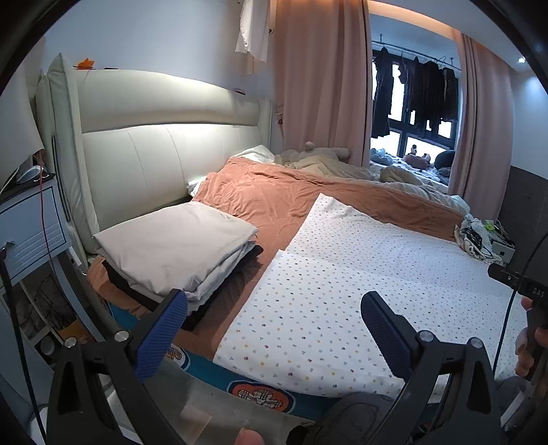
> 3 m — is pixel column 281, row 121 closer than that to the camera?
yes
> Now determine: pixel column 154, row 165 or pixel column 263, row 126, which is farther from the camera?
pixel column 263, row 126
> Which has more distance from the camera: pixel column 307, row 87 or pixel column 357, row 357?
pixel column 307, row 87
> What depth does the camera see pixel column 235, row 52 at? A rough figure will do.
1.3 m
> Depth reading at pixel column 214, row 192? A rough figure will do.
0.9 m
